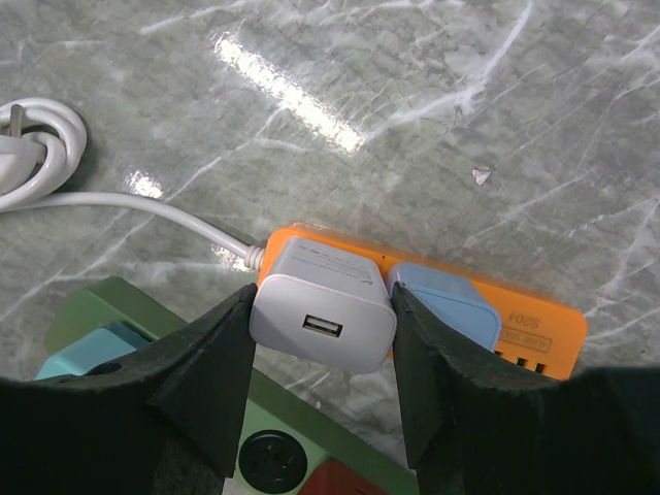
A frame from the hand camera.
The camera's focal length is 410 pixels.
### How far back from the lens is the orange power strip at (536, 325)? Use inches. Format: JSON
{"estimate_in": 7.6}

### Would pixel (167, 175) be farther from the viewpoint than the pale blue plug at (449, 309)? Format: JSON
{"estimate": true}

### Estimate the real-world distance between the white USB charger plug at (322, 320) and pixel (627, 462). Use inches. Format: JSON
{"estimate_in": 4.1}

